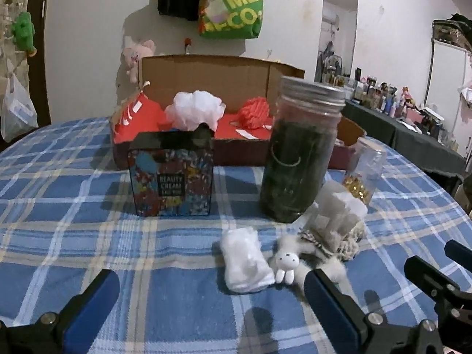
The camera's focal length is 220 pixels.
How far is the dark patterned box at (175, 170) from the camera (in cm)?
17.8
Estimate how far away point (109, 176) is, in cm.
24.9
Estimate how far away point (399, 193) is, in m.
0.269
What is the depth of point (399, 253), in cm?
16.8
